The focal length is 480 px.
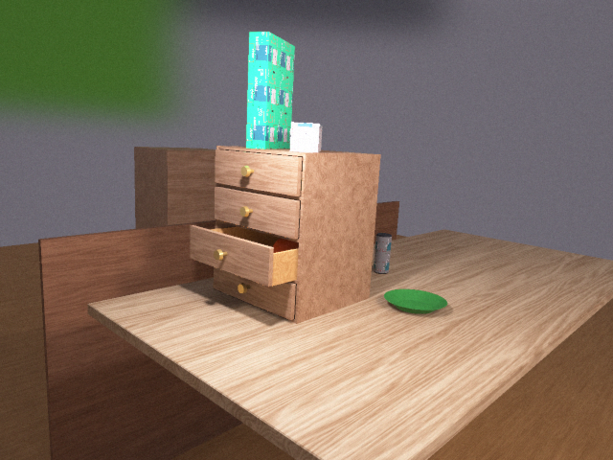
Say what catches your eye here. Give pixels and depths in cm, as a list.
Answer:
- can [382, 253]: 159.8 cm
- box [306, 137]: 113.8 cm
- plate [415, 301]: 134.5 cm

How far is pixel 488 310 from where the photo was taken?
1.32 meters

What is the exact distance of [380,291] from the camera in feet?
4.68

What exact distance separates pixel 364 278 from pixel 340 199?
0.26 metres

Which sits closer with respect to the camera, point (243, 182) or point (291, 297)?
point (291, 297)

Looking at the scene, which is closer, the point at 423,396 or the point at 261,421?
the point at 261,421

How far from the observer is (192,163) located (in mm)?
2809

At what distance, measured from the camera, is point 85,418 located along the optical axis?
157.2 centimetres

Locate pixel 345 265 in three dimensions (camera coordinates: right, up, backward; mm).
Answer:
(102, -94, -1252)

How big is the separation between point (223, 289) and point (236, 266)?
0.655 feet

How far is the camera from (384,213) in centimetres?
262.9

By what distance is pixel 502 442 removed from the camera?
81.51 inches

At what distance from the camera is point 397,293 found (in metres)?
1.37

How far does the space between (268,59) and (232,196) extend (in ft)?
1.16

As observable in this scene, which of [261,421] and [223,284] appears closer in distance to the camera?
[261,421]

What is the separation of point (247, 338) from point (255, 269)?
0.15 meters

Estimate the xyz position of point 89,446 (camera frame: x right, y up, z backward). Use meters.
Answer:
(-0.726, -0.723, -1.598)

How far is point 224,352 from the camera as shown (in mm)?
981
